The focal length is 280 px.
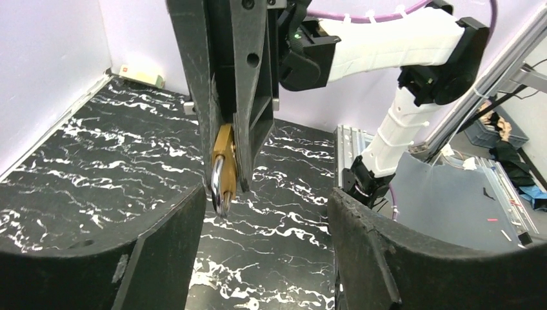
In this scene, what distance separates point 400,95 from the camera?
18.30 inches

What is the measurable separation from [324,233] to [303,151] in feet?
0.83

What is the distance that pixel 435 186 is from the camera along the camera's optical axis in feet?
2.64

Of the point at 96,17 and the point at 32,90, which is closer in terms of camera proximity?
the point at 32,90

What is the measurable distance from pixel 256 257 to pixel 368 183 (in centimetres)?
28.1

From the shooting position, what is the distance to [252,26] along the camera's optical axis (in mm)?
171

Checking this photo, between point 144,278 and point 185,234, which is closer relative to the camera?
point 144,278

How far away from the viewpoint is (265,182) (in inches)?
27.24

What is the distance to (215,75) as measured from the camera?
0.19m

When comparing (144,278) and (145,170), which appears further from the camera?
(145,170)

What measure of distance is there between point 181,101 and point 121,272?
2.724 feet

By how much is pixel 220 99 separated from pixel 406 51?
0.863ft

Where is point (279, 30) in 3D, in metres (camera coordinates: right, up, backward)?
(0.011, 0.126, -0.276)

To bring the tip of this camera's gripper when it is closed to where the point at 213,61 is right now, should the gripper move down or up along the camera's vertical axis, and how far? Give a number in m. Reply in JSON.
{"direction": "up", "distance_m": 0.083}

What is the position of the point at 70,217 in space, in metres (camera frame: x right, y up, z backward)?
(-0.385, -0.116, -0.536)

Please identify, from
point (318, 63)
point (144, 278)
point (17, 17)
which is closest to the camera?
point (144, 278)

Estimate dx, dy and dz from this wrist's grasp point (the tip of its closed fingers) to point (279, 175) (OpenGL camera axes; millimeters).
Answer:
(31, -27, -568)

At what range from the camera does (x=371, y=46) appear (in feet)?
1.05

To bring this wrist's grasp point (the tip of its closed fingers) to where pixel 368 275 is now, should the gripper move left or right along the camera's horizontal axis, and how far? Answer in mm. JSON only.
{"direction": "right", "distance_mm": 33}

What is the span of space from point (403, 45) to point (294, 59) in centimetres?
15.5

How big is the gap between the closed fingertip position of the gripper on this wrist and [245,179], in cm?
2.4

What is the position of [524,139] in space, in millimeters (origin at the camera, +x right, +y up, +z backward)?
(2173, 151, -2335)

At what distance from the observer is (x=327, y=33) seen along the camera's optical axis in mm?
302

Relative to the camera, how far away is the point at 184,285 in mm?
112

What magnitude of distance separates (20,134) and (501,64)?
1.12 meters

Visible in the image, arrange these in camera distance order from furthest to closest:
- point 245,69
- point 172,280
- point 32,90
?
point 32,90 → point 245,69 → point 172,280

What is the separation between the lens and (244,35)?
0.17 meters
